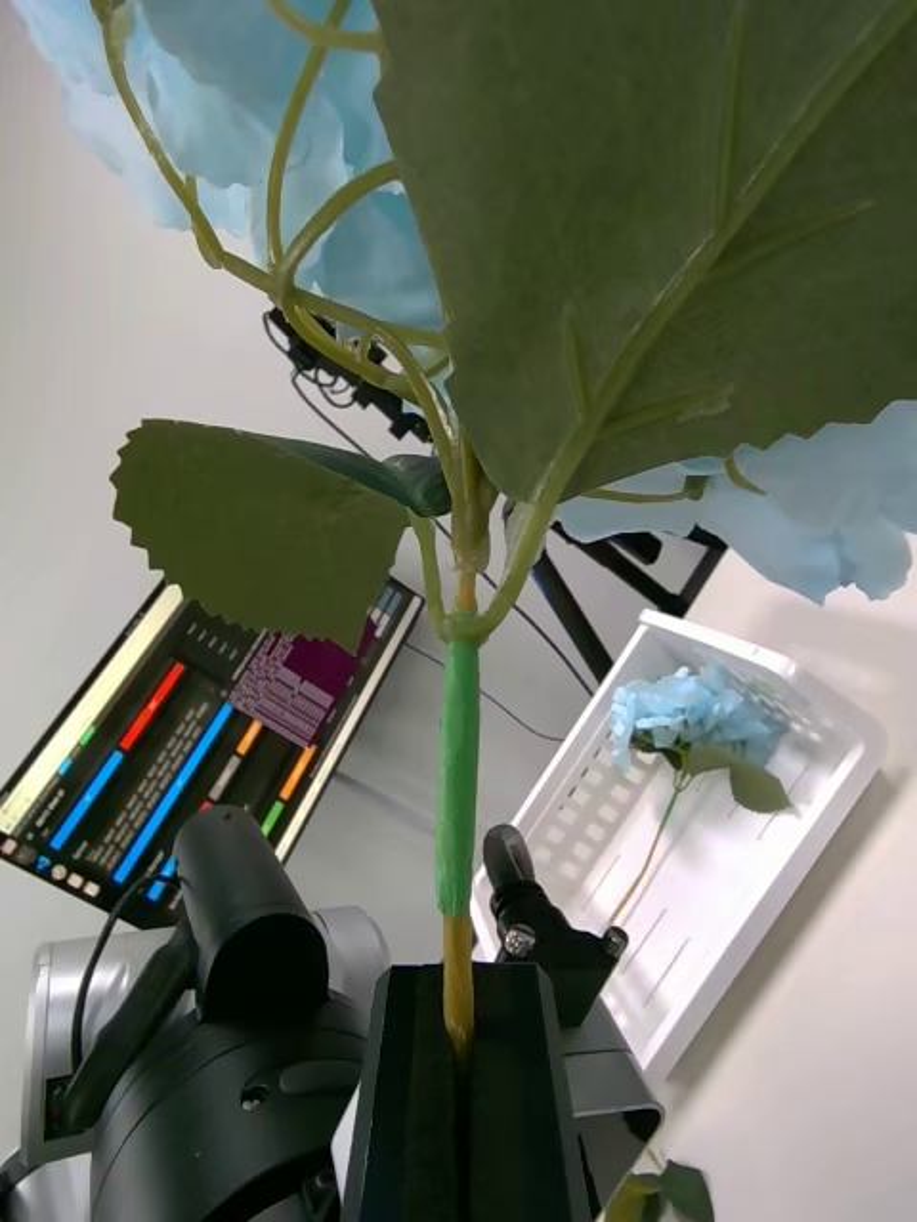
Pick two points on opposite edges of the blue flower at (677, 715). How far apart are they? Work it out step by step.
True size ~ 15.1 cm
Edge pixels: (612, 715), (778, 715)
Apparent size = 778 - 612 = 166 px
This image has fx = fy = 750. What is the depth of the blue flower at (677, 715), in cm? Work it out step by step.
Distance = focal length * true size / apparent size = 750 * 15.1 / 166 = 68.2 cm
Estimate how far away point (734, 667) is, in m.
0.656
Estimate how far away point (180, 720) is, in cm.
179.5
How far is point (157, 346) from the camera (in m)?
2.050
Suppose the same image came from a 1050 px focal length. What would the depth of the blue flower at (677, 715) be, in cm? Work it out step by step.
Distance = focal length * true size / apparent size = 1050 * 15.1 / 166 = 95.5 cm
